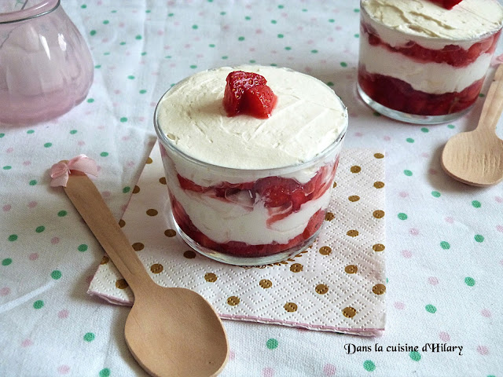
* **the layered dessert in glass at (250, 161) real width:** 0.085 m
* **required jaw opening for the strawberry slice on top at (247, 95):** 0.023 m
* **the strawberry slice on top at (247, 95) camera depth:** 0.359 m
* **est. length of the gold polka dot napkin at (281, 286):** 0.124 m
